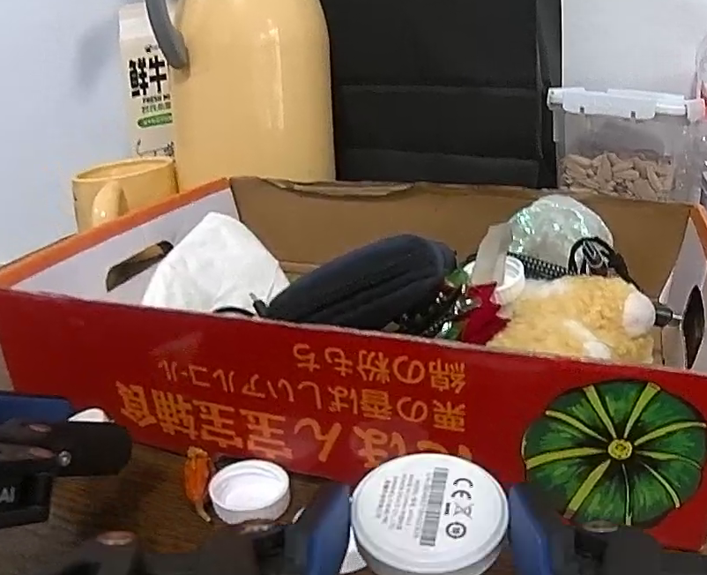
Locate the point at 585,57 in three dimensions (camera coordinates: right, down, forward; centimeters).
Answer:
(22.3, -23.2, 59.3)

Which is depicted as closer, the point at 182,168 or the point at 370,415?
the point at 370,415

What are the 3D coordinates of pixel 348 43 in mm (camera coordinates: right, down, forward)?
(-9, -232, 595)

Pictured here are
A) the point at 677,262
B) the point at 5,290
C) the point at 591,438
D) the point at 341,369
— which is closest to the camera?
the point at 591,438

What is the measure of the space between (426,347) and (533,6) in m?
0.407

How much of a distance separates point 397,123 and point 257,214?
18.6 cm

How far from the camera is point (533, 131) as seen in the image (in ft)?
1.743

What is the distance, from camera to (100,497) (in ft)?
0.791

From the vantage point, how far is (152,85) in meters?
0.622

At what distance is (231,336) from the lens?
22.5 centimetres

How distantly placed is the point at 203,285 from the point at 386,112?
1.078 ft

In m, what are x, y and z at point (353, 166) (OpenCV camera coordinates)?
(-0.002, -0.116, 0.625)

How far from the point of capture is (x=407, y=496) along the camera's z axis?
5.14 inches

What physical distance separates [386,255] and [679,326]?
16.8 centimetres

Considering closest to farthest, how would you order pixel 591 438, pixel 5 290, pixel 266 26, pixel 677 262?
1. pixel 591 438
2. pixel 5 290
3. pixel 677 262
4. pixel 266 26

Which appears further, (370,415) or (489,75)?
(489,75)

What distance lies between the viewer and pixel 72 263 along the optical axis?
0.337 metres

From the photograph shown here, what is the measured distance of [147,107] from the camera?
62.8cm

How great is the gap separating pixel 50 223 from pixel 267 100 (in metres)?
0.698

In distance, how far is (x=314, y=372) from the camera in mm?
216

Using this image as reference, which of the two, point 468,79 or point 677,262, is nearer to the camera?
point 677,262

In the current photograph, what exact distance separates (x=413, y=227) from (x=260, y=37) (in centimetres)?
20.0

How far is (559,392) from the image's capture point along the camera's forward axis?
184mm
